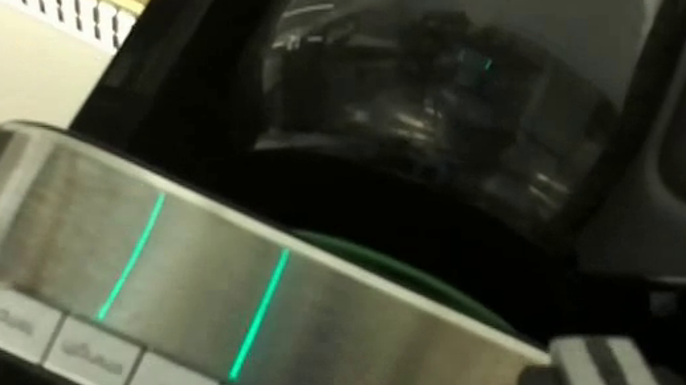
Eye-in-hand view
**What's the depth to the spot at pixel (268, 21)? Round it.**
The depth of the spot at pixel (268, 21) is 28 centimeters.

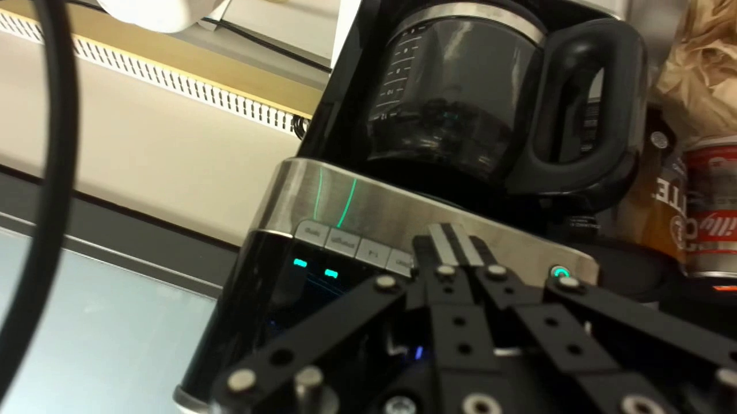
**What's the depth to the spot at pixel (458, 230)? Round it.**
The depth of the spot at pixel (458, 230) is 17 centimeters.

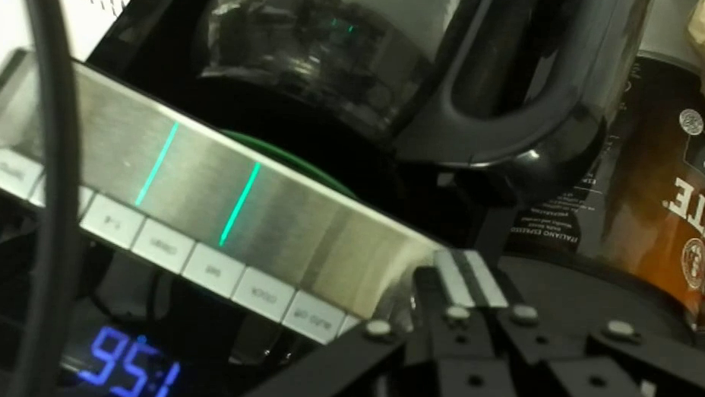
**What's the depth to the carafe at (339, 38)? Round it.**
The depth of the carafe at (339, 38) is 23 centimeters.

